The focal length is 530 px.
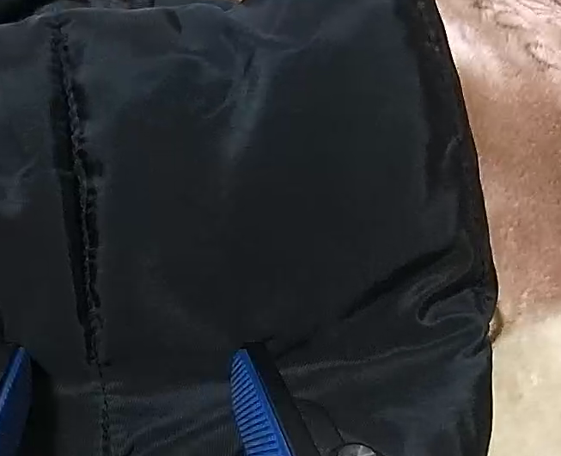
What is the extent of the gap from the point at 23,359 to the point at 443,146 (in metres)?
0.116

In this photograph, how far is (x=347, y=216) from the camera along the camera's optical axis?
0.131 meters

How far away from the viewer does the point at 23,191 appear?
0.111 m

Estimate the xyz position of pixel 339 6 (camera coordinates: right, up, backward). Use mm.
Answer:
(20, 63, -146)

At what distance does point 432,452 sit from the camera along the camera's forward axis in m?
0.115

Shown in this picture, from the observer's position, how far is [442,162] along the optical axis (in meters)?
0.137

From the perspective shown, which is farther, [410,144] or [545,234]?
[545,234]

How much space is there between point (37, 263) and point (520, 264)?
148 mm

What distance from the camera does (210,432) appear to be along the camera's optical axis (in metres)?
0.111

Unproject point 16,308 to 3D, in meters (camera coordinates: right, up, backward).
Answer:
(-0.058, -0.018, -0.108)

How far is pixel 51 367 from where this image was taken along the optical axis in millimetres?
108

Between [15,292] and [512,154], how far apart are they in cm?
17.7

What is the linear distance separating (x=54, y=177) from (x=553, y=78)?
0.218 metres

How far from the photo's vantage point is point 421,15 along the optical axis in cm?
14.4

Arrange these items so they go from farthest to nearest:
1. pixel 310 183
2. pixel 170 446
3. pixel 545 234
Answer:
pixel 545 234, pixel 310 183, pixel 170 446

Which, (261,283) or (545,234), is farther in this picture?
(545,234)

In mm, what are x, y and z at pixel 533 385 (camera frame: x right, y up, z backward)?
(81, -46, -146)

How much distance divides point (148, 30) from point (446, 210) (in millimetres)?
93

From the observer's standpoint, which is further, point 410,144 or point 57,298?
point 410,144

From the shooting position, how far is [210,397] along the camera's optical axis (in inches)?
4.56

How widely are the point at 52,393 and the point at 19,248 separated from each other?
3.4 cm

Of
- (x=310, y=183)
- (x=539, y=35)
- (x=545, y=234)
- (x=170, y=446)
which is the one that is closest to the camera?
(x=170, y=446)

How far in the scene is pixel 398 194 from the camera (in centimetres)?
13.4
